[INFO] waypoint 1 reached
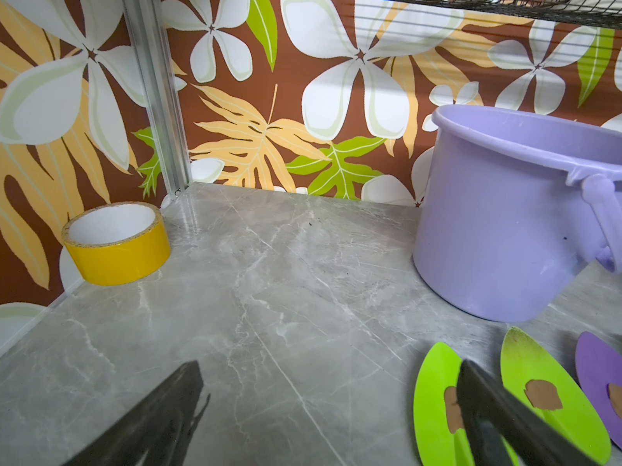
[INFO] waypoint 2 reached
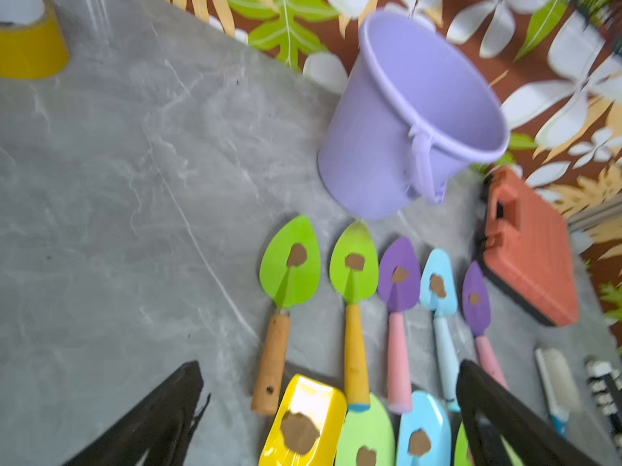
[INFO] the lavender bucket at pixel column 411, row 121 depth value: 227 mm
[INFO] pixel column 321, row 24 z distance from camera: 445 mm
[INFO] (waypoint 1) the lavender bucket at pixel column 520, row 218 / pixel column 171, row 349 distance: 317 mm
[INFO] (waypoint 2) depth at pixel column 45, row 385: 208 mm
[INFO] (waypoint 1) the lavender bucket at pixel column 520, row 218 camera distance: 204 mm
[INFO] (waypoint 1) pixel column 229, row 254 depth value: 346 mm
